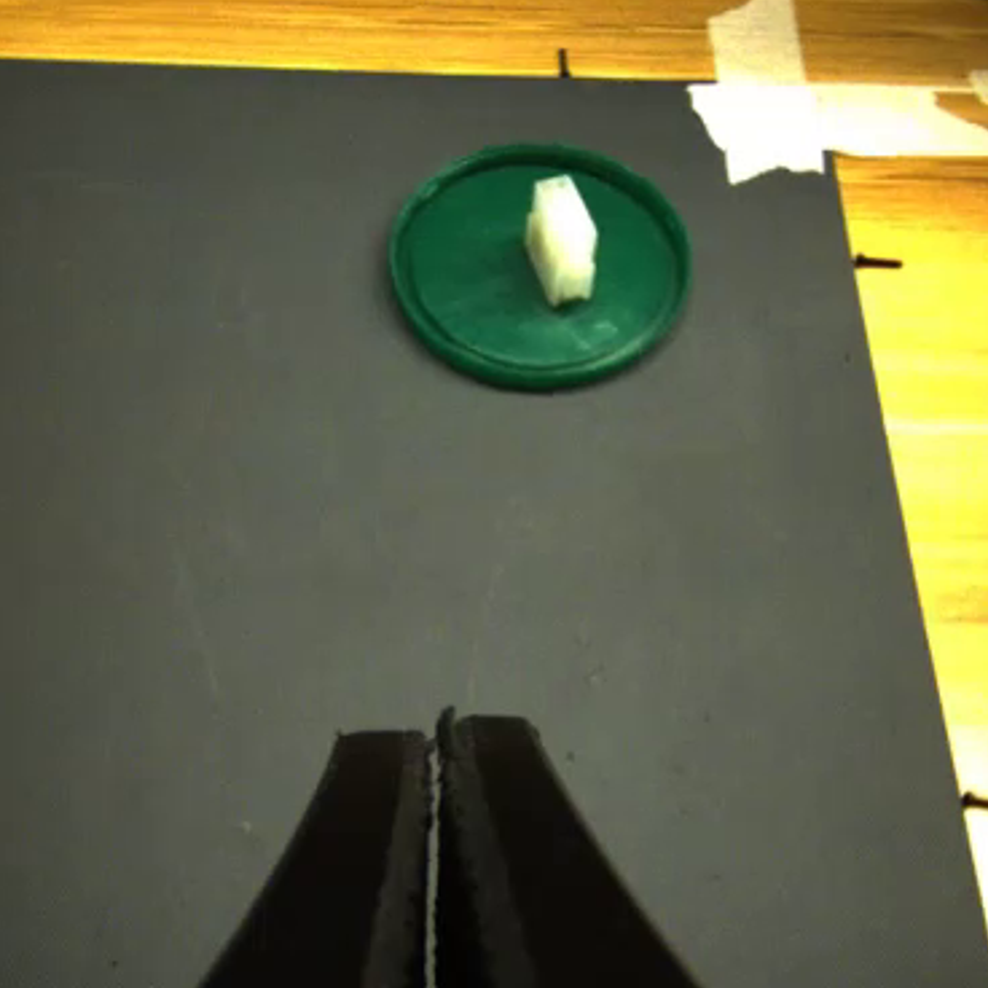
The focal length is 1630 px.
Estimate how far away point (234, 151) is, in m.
0.411
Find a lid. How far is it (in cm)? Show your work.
Pixel: (465, 267)
Edges: (390, 267), (688, 267)
Size in pixels = 688 − 390 = 298 px
Actual size ≈ 7.4 cm
Depth = focal length × actual size ÷ size in pixels = 1630 × 7.4 ÷ 298 = 40.5 cm
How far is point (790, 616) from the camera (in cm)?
36.3
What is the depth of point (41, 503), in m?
0.361
